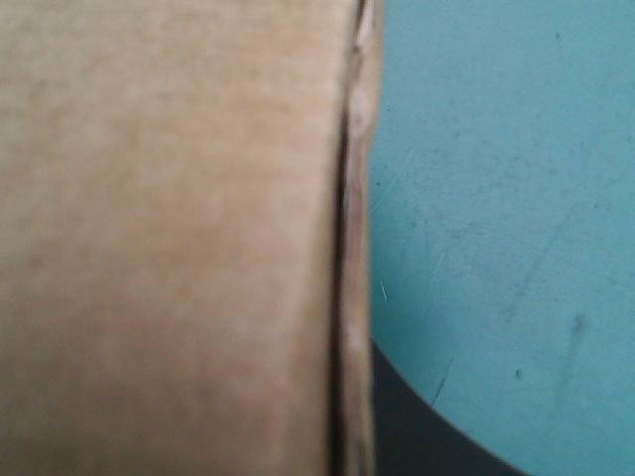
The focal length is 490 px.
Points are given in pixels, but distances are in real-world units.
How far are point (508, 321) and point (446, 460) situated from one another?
0.200 meters

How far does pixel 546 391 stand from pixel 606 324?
0.044m

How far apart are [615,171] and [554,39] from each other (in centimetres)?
7.4

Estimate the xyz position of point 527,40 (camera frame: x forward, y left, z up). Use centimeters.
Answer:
(25.5, -10.9, 9.0)

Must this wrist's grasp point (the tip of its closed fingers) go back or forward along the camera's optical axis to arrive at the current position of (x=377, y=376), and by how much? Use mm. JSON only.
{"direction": "back", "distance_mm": 35}

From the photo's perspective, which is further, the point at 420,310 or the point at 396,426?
the point at 420,310

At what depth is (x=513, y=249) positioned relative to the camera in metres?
0.248

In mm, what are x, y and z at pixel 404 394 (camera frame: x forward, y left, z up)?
(83, -15, -30)

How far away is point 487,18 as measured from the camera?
0.846 ft

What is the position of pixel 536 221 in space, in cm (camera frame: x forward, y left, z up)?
(24.7, -11.0, -0.3)

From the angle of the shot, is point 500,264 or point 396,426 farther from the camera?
point 500,264

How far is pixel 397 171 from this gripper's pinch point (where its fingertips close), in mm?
152

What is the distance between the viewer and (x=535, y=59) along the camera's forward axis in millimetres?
253

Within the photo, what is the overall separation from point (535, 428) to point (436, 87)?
177 mm

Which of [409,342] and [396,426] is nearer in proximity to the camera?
[396,426]

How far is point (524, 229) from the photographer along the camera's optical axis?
248 millimetres

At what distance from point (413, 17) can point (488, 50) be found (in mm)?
43

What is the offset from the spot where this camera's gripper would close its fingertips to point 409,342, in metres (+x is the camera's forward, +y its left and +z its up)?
(0.128, -0.046, -0.033)

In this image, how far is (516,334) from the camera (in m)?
0.245

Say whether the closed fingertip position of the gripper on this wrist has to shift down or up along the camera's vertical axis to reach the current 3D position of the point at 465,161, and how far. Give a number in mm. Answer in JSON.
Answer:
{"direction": "up", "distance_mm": 60}

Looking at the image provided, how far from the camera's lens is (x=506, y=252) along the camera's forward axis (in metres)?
0.248

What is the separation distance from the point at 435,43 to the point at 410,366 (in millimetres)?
169

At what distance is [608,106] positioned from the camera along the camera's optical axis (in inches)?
9.74

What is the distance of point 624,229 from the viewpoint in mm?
242

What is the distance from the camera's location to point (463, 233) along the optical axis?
0.823 feet
